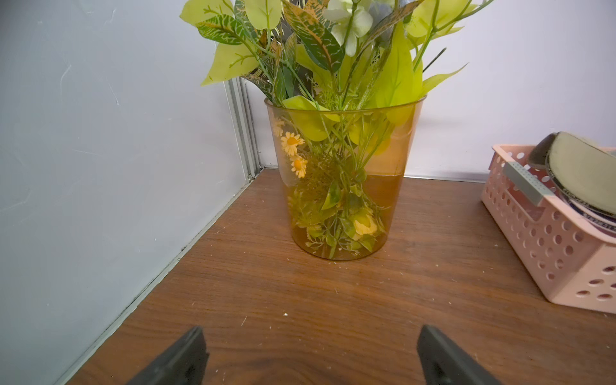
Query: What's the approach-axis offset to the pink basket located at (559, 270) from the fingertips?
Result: approximately 93 millimeters
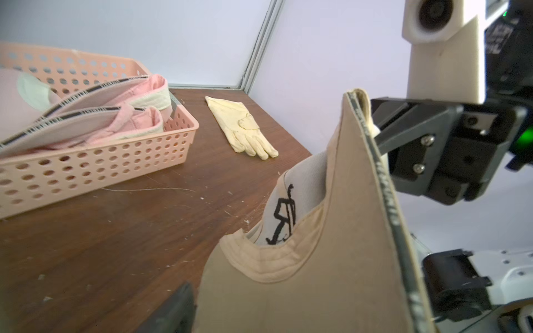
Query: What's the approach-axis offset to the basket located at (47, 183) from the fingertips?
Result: approximately 120 millimeters
